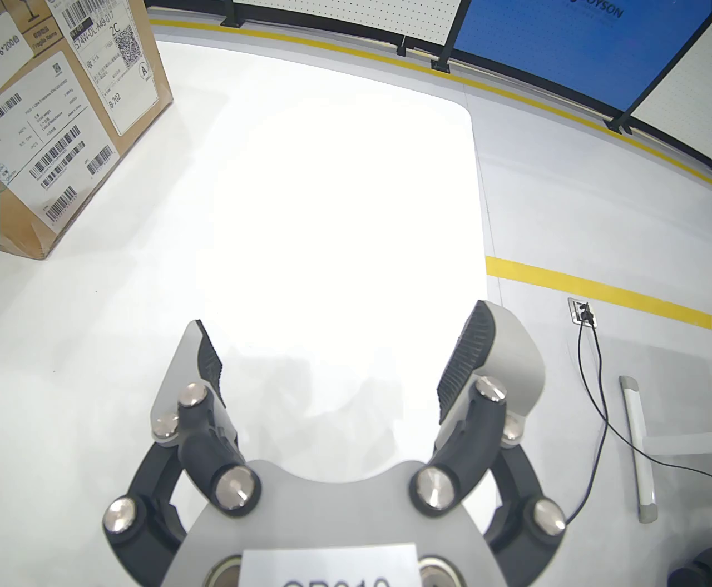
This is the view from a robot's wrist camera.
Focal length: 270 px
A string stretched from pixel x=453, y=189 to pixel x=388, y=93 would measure 19 cm.
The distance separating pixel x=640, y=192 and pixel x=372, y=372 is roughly 245 cm.
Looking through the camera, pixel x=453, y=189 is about 30 cm away.
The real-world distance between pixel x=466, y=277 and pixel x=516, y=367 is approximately 19 cm.
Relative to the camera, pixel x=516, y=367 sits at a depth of 8 cm.
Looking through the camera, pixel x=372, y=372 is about 20 cm away.
